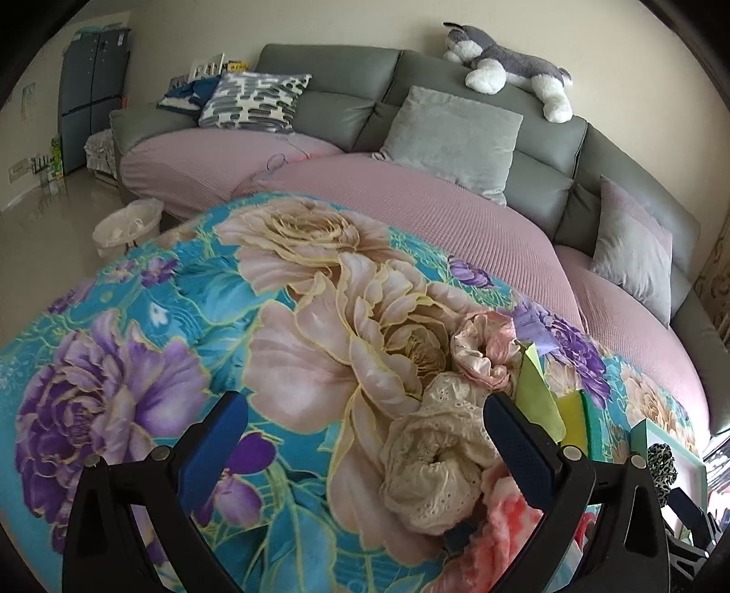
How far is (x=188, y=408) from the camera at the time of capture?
0.155 meters

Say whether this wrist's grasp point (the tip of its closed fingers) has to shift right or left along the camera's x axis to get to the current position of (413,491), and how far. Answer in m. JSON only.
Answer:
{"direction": "right", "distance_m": 0.027}

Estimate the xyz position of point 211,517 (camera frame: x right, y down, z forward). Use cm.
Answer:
(-8.7, 11.7, 11.1)

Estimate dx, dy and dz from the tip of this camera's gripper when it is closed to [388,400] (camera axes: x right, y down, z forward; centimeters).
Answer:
(1.8, 2.9, 6.8)

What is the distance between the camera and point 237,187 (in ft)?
1.758

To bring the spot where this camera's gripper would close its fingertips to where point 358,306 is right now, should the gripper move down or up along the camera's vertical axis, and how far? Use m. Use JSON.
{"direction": "up", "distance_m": 0.042}

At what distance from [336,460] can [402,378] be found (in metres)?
0.083

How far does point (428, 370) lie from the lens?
0.744 feet

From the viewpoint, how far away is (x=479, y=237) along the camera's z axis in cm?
46.9

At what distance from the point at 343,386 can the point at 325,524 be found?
100mm

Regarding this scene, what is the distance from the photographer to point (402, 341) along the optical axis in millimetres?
242

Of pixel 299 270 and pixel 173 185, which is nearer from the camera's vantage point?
pixel 299 270

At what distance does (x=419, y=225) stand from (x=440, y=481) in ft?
1.298

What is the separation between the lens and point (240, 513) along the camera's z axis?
0.391 ft

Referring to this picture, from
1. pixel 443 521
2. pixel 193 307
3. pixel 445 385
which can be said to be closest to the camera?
pixel 443 521

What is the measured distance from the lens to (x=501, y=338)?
20.1 cm

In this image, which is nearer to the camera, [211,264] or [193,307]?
[193,307]

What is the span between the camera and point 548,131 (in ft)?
2.182

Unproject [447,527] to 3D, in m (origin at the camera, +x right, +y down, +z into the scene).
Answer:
(0.045, 0.115, 0.115)

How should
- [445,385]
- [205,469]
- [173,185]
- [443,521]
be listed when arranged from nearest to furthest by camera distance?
[205,469], [443,521], [445,385], [173,185]

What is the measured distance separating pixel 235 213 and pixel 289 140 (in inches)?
23.65

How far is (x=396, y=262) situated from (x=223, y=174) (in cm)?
51.7

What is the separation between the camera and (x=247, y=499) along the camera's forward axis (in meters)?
0.127

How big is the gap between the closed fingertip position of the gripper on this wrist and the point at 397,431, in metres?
0.070

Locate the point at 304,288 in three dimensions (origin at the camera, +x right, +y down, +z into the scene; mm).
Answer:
(-55, -23, 253)

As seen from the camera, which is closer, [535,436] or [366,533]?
[535,436]

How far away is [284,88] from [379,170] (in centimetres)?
66.1
